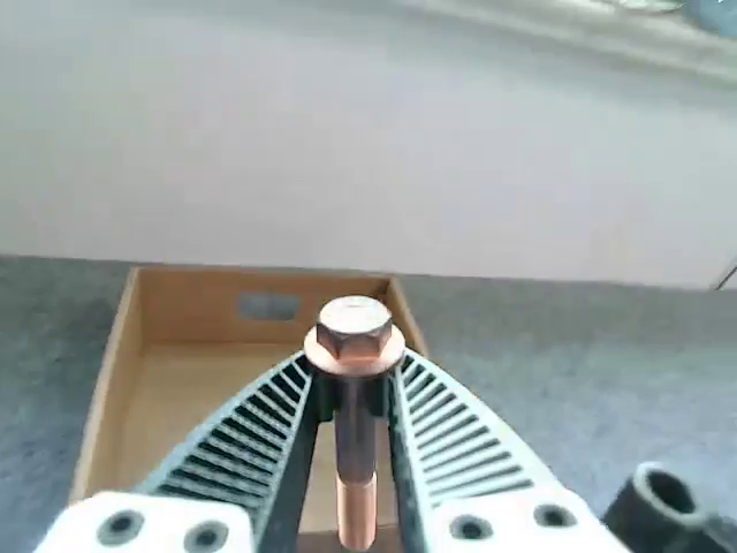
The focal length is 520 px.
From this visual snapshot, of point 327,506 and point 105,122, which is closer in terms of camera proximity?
point 327,506

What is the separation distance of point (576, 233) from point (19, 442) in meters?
0.584

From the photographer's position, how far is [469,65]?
486 mm

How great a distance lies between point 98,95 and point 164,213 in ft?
0.389

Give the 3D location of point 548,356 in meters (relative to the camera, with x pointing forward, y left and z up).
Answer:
(0.558, -0.201, -0.090)

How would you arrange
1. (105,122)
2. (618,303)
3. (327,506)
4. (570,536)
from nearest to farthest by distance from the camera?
(570,536) < (327,506) < (105,122) < (618,303)

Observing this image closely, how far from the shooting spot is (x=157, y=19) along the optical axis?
0.408 metres

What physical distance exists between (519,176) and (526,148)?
33 millimetres

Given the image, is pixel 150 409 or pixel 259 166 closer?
pixel 150 409

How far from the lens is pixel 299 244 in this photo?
56.0 centimetres

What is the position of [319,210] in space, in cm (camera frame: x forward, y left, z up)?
(54.0, 4.2, 6.4)

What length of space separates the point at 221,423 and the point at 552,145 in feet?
1.759

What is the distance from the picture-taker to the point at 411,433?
9.4 centimetres

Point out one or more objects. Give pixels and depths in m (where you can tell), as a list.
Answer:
- sleeve (655, 499)
- copper bolt (354, 398): 0.112 m

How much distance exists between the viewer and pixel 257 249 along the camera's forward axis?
551mm

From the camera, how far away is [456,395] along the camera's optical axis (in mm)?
101

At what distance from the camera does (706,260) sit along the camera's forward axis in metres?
0.701

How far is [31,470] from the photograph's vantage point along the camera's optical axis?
320 mm
